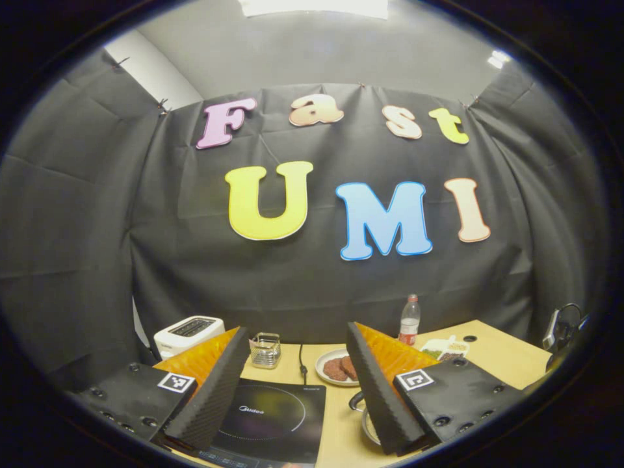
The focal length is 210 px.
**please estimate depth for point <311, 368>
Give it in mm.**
502

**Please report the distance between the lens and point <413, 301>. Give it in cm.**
56.0

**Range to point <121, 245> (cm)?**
64.3

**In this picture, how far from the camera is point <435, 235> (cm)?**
69.5

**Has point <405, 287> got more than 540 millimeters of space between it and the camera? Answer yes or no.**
Yes.

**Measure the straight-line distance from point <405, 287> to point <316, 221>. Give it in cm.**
42.5

